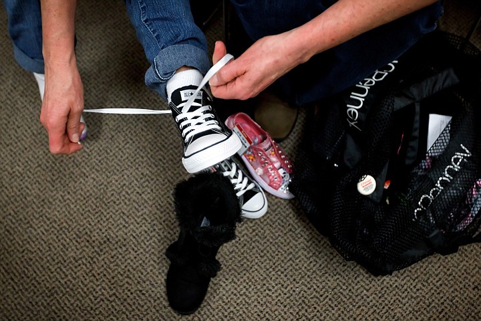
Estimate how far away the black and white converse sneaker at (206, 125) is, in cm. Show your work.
Opposite edges: (179, 88), (217, 164)
True size across the view: about 17.4 cm
Apparent size = sqrt((217 - 179)^2 + (164 - 88)^2) = 85 px
Focal length: about 390 px
Depth = focal length * true size / apparent size = 390 * 17.4 / 85 = 79.8 cm
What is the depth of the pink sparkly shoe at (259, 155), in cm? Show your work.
Opposite edges: (229, 116), (293, 196)
True size across the view: about 27.2 cm
Apparent size = sqrt((293 - 229)^2 + (196 - 116)^2) = 102 px
Depth = focal length * true size / apparent size = 390 * 27.2 / 102 = 104.0 cm
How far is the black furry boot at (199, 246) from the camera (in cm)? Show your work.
Opposite edges: (208, 171), (188, 315)
True size across the view: about 31.1 cm
Apparent size = sqrt((208 - 188)^2 + (315 - 171)^2) = 145 px
Depth = focal length * true size / apparent size = 390 * 31.1 / 145 = 83.6 cm
